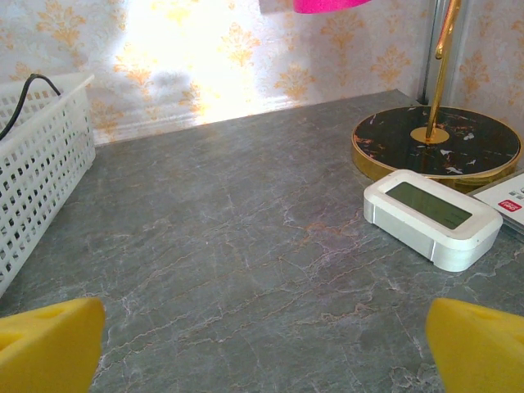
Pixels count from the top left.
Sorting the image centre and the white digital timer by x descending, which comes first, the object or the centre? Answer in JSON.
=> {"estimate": "the object"}
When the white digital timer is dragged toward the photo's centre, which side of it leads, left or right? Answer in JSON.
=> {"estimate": "left"}
